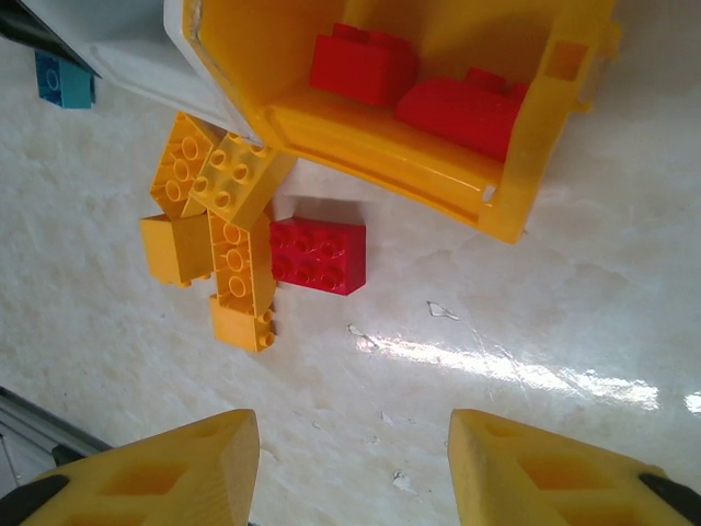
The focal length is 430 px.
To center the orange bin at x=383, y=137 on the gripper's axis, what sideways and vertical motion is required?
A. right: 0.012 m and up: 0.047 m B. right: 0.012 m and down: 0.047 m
A. right: 0.012 m and up: 0.047 m
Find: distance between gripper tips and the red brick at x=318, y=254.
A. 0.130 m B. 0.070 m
A. 0.130 m
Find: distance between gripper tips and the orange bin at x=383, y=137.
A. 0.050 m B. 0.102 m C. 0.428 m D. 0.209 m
B. 0.102 m
